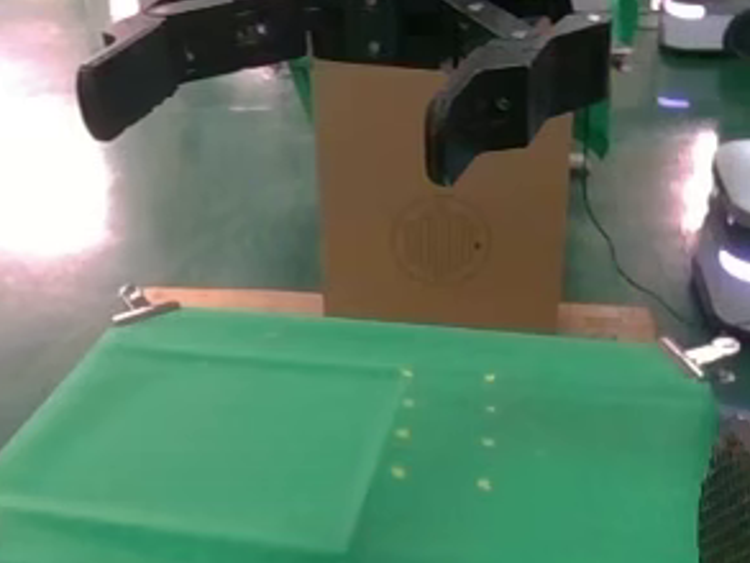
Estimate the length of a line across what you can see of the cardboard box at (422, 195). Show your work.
Real size ≈ 39.5 cm
Edges: (320, 188), (568, 207)
Size in pixels = √((568 − 320)² + (207 − 188)²) = 249 px
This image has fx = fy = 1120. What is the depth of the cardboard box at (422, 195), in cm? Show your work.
Depth = focal length × real size ÷ size in pixels = 1120 × 39.5 ÷ 249 = 177.7 cm
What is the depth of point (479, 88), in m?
0.288
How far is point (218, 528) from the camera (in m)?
0.874
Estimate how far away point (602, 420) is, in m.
0.967
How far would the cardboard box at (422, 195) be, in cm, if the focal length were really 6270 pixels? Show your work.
Depth = focal length × real size ÷ size in pixels = 6270 × 39.5 ÷ 249 = 994.6 cm
